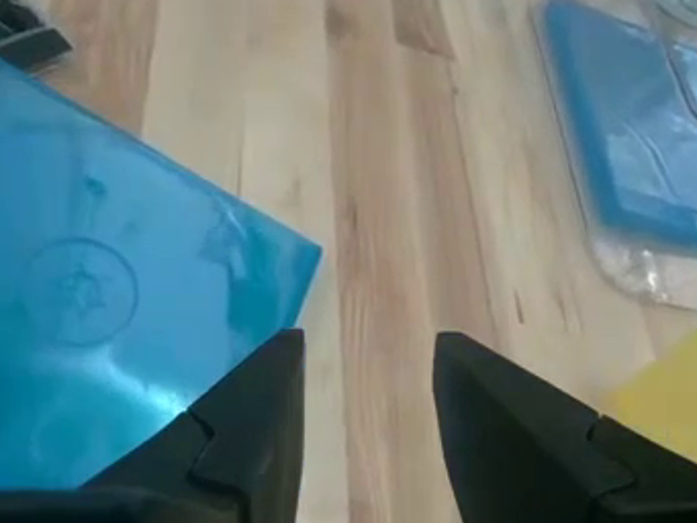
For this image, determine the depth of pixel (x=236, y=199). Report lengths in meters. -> Roughly 0.262 m.
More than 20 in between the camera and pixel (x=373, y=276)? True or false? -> false
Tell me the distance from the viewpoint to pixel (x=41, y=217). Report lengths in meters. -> 0.220 m, roughly.
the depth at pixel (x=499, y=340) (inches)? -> It's roughly 12.0 in from the lens.
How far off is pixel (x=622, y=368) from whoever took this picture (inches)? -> 13.0 in or so.
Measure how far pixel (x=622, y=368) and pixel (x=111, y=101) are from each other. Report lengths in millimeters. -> Looks like 267 mm.
